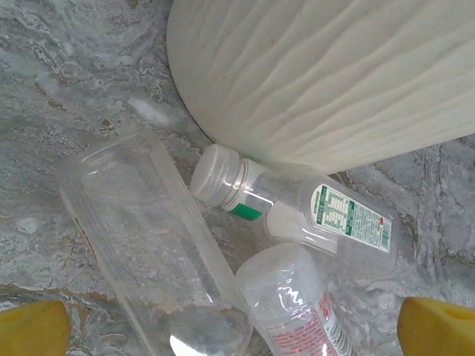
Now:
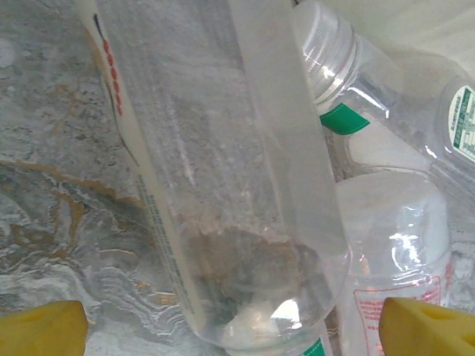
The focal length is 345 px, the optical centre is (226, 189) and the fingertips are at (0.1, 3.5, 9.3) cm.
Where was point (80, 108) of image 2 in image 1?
[79, 247]
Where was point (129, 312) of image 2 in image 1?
out of view
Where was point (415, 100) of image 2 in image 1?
[287, 196]
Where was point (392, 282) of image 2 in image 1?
[286, 319]
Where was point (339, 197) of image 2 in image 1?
[242, 270]
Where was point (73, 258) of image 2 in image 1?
[84, 345]
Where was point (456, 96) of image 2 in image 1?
[315, 191]
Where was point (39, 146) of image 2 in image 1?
[56, 276]
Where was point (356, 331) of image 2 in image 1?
out of view
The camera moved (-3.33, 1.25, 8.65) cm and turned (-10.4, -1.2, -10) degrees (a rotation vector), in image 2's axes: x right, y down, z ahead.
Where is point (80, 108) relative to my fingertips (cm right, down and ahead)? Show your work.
Same point in image 1: (79, 247)
Lens distortion: small
With the camera's turn undone = (79, 247) rotated by (10.4, 1.2, 10) degrees = (86, 159)
Parallax in y = 159 - 108 = 51 px
Pixels from centre = 159 - 189 = -30 px
Depth = (focal length · move down - pixels from centre · move ahead) / parallax = (345 · 1.25 - (-30) · 8.65) / 51 = (431.25 - (-259.5)) / 51 = 690.75 / 51 = 13.5 cm
Right of the camera = (x - centre x) · depth / focal length = (80 - 226) · 13.5 / 345 = -5.7 cm
Down from the camera = (y - centre y) · depth / focal length = (108 - 189) · 13.5 / 345 = -3.2 cm
Offset = (right, down, depth) - fingertips = (-5.7, -3.2, 13.5) - (0.1, 3.5, 9.3) = (-5.8, -6.7, 4.2) cm
Between the fingers? no
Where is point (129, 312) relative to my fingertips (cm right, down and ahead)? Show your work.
Same point in image 1: out of view, so can't triangulate
Estimated depth ≈ 14.1 cm
Right of the camera = (x - centre x) · depth / focal length = (129 - 226) · 14.1 / 345 = -4.0 cm
Down from the camera = (y - centre y) · depth / focal length = (312 - 189) · 14.1 / 345 = 5.0 cm
Offset = (right, down, depth) - fingertips = (-4.0, 5.0, 14.1) - (0.1, 3.5, 9.3) = (-4.1, 1.5, 4.8) cm
Between the fingers? no
